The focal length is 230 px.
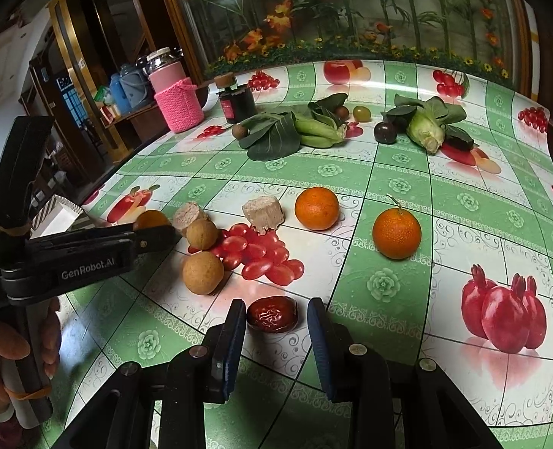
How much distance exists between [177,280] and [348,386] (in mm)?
140

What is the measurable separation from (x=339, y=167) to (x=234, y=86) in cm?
26.2

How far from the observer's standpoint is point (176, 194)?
0.248 metres

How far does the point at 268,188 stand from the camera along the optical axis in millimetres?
214

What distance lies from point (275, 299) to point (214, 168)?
0.646 ft

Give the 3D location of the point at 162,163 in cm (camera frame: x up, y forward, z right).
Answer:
(10.0, 33.0, -17.8)

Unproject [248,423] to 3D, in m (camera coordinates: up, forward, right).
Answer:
(-0.098, 0.085, -0.014)

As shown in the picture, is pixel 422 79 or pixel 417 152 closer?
pixel 417 152

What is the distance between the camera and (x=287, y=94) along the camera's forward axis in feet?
1.388

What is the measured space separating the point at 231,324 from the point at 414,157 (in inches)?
9.35

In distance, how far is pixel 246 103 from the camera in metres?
0.357

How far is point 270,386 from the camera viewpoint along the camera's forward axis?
9.9cm

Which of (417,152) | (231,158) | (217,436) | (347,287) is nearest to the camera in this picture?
(217,436)

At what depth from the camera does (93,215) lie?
0.921 ft

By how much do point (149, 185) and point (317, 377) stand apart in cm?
30.1

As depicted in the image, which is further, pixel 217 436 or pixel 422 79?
pixel 422 79

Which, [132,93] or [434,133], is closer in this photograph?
[434,133]

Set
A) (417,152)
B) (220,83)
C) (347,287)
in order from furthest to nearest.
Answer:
(220,83), (417,152), (347,287)

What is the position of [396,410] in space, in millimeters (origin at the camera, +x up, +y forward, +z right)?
(-89, 77, 60)

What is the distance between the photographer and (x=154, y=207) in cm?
24.1

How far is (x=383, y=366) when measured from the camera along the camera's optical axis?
0.063m

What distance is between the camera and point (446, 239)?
0.449 ft

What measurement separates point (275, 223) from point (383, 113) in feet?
0.687
